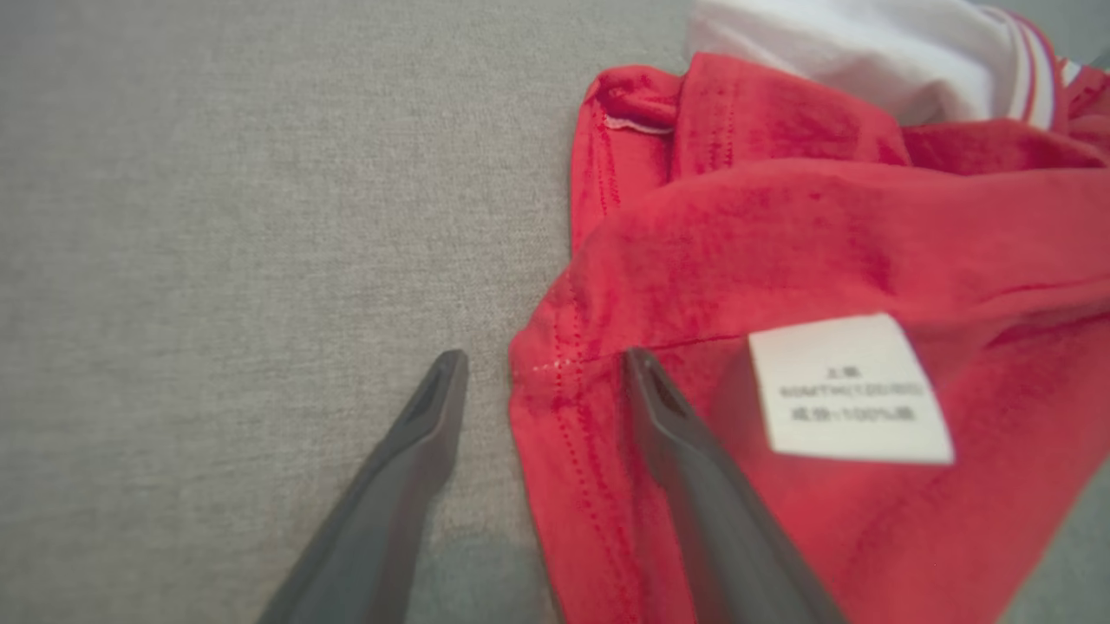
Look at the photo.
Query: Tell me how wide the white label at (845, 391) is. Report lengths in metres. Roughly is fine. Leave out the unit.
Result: 0.03
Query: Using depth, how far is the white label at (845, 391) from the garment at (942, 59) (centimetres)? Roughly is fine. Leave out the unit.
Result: 13
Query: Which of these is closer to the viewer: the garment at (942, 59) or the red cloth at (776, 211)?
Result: red cloth
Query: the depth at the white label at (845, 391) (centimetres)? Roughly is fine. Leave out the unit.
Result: 7
